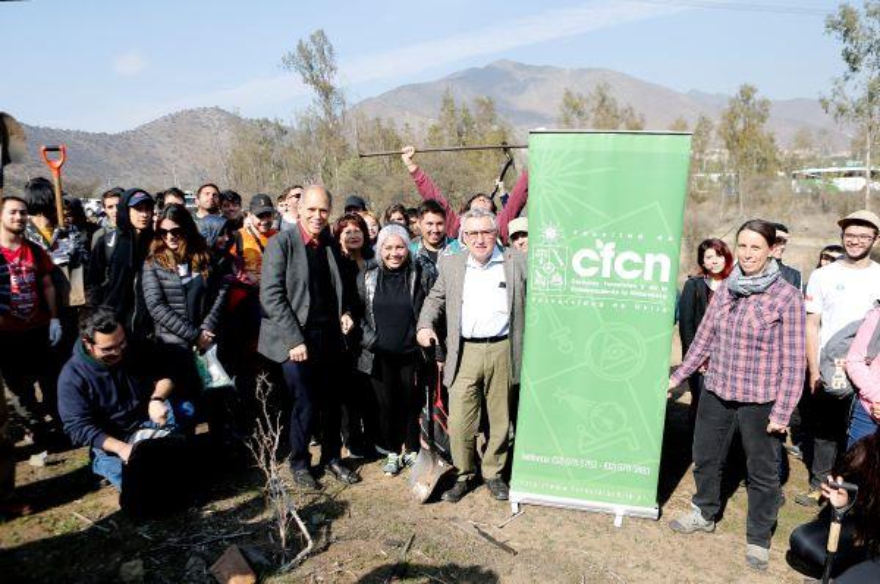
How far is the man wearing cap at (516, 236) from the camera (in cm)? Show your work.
Endpoints: (521, 216), (521, 252)
True span ~ 29.1 cm
Apparent span = 252 - 216 = 36 px
Focal length ~ 590 px
Distance = focal length * true span / apparent span = 590 * 29.1 / 36 = 476.9 cm
